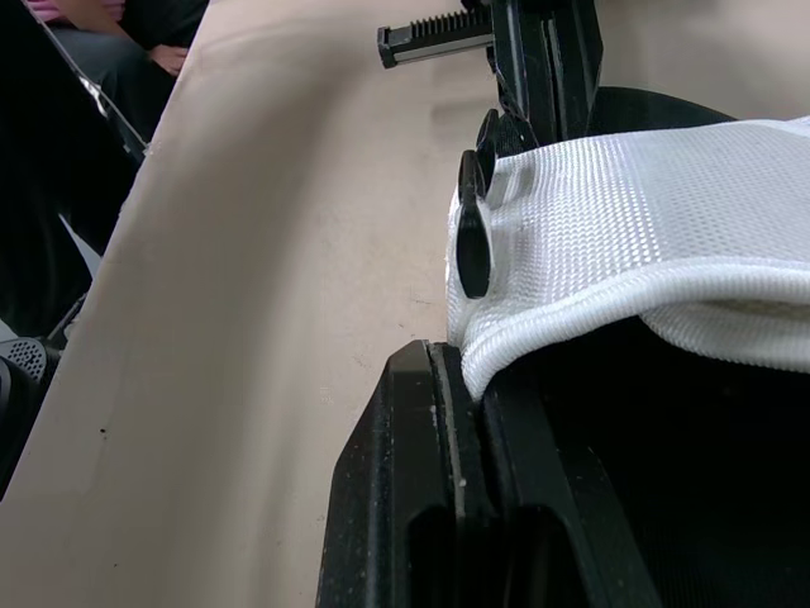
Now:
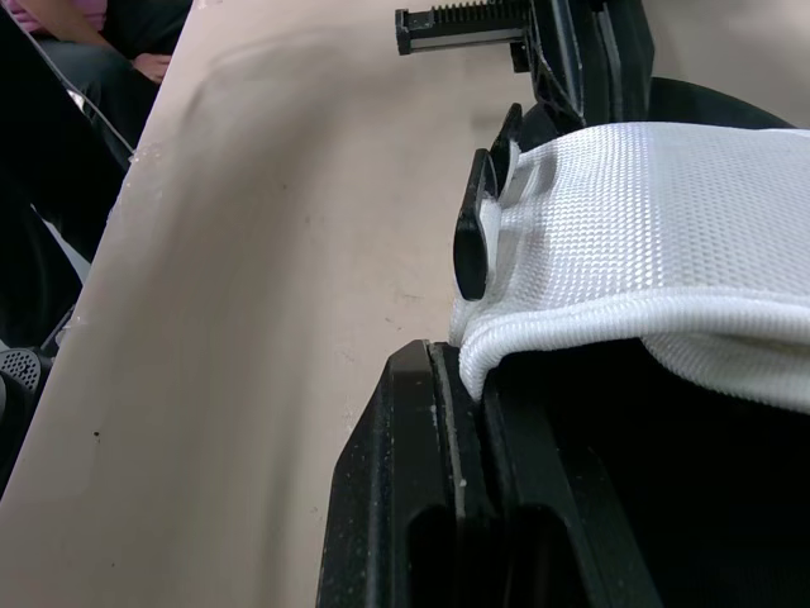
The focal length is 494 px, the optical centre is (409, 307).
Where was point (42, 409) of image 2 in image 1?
[48, 403]
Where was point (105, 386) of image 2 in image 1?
[113, 382]
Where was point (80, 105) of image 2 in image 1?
[95, 96]
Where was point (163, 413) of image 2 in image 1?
[172, 412]
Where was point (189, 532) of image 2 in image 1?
[195, 539]
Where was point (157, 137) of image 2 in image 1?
[174, 128]
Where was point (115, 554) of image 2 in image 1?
[118, 558]
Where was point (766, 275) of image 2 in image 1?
moved
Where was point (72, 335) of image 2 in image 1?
[81, 327]
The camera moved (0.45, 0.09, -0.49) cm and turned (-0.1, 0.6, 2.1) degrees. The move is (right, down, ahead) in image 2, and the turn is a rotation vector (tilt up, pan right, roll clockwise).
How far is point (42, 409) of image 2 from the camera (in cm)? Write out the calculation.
In image 1: (48, 403)
Lens distortion: small
Corrected for the turn = (48, 403) rotated by (0.1, -0.6, -2.1) degrees = (44, 416)
Parallax in y = 416 - 409 = 7 px, too small to triangulate
Depth by eye ≈ 14.9 cm
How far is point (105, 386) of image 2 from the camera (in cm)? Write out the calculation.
In image 1: (113, 382)
Lens distortion: small
Corrected for the turn = (113, 382) rotated by (0.1, -0.6, -2.1) degrees = (109, 393)
Parallax in y = 393 - 386 = 7 px, too small to triangulate
Depth by eye ≈ 14.9 cm
